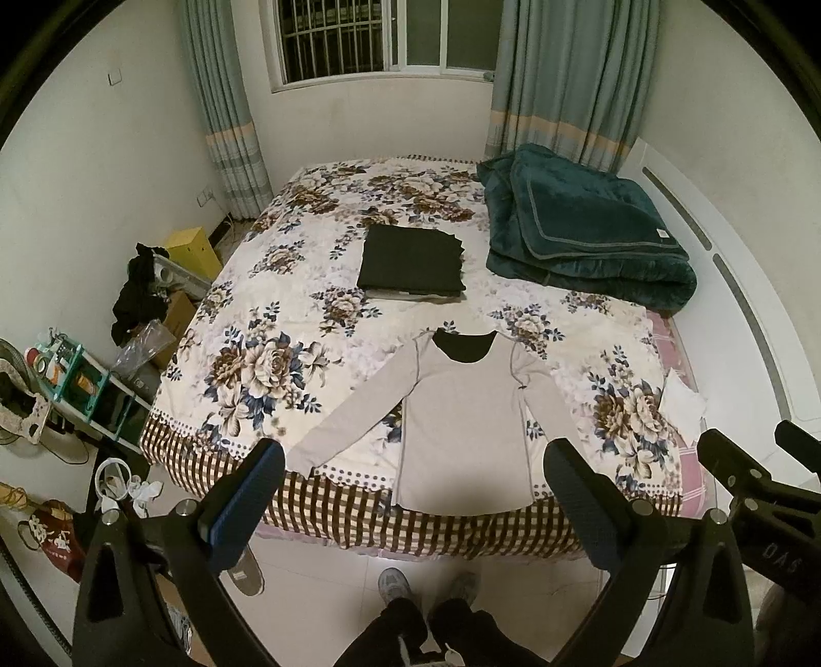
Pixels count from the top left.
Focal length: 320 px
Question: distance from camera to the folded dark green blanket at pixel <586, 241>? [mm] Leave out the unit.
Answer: 872

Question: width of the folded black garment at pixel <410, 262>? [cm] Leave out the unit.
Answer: 31

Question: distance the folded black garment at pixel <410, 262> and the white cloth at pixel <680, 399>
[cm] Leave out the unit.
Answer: 96

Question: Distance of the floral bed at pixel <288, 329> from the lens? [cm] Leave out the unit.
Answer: 84

